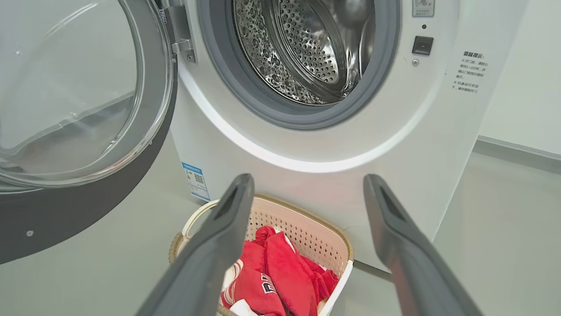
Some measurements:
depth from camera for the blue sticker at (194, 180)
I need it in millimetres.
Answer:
That's 685 mm.
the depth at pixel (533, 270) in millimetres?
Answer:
559 mm from the camera.
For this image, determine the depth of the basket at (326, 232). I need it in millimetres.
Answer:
The depth is 501 mm.
